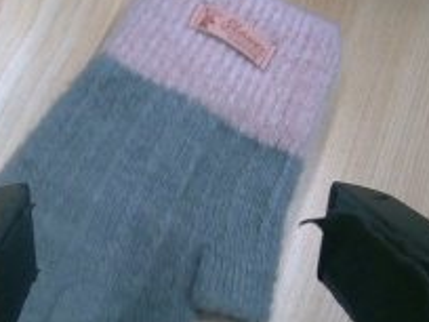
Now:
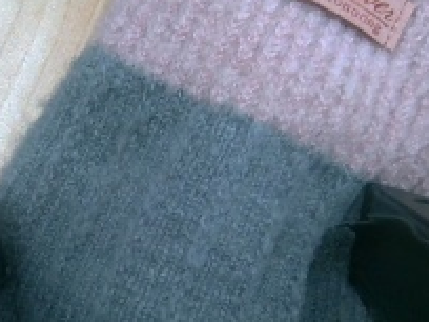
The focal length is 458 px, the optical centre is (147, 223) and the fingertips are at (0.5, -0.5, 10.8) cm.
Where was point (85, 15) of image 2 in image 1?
[93, 35]
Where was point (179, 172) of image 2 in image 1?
[145, 124]
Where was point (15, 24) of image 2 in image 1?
[50, 33]
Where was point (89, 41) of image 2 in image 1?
[98, 50]
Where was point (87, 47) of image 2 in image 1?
[97, 53]
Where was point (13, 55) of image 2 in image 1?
[47, 52]
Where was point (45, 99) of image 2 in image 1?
[70, 81]
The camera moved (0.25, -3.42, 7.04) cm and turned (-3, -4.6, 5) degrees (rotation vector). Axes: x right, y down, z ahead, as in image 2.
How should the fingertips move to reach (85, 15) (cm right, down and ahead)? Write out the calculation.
In image 1: (93, 35)
Lens distortion: small
Without the rotation = (93, 35) rotated by (3, 4.6, -5) degrees = (112, 12)
Parallax in x = 112 - 85 = 27 px
Pixels from centre = 112 - 147 = -35 px
Depth = (focal length * move right - pixels from centre * move ahead) / parallax = (458 * 0.25 - (-35) * 7.04) / 27 = (114.5 - (-246.4)) / 27 = 360.9 / 27 = 13.4 cm
Right of the camera = (x - centre x) * depth / focal length = (85 - 147) * 13.4 / 458 = -1.8 cm
Down from the camera = (y - centre y) * depth / focal length = (15 - 223) * 13.4 / 458 = -6.1 cm
Offset = (right, down, depth) - fingertips = (-1.8, -6.1, 13.4) - (0.5, -0.5, 10.8) = (-2.3, -5.6, 2.6) cm
Would closing now pinch that exact spot? no
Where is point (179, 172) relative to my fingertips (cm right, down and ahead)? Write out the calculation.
In image 1: (145, 124)
Lens distortion: small
Without the rotation = (145, 124) rotated by (3, 4.6, -5) degrees = (172, 97)
Parallax in y = 97 - 172 = -75 px
Pixels from centre = 97 - 223 = -126 px
Depth = (focal length * move down - pixels from centre * move ahead) / parallax = (458 * (-3.42) - (-126) * 7.04) / (-75) = (-1566.36 - (-887.04)) / (-75) = -679.32 / (-75) = 9.1 cm
Right of the camera = (x - centre x) * depth / focal length = (179 - 147) * 9.1 / 458 = 0.6 cm
Down from the camera = (y - centre y) * depth / focal length = (172 - 223) * 9.1 / 458 = -1.0 cm
Offset = (right, down, depth) - fingertips = (0.6, -1.0, 9.1) - (0.5, -0.5, 10.8) = (0.1, -0.5, -1.7) cm
Would closing now pinch that exact spot? maybe
